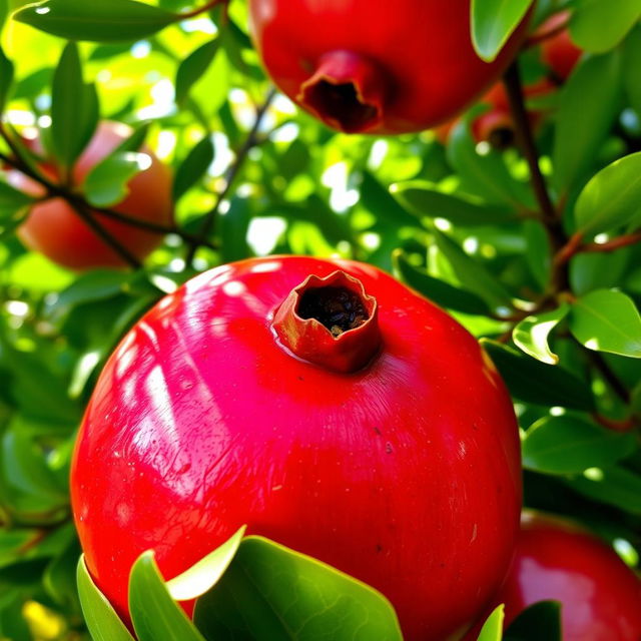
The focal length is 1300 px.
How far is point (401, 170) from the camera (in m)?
0.665
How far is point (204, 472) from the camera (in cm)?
32.0
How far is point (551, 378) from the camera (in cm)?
40.6
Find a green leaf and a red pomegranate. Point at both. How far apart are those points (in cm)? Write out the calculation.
Green leaf: at (585, 116), depth ≈ 45.1 cm
Red pomegranate: at (68, 225), depth ≈ 58.2 cm
Gap across the image ≈ 20.7 cm
Depth gap = 58.2 − 45.1 = 13.1 cm
Distance = √(gap across the image² + depth gap²) = √(20.7² + 13.1²) = 24.5 cm
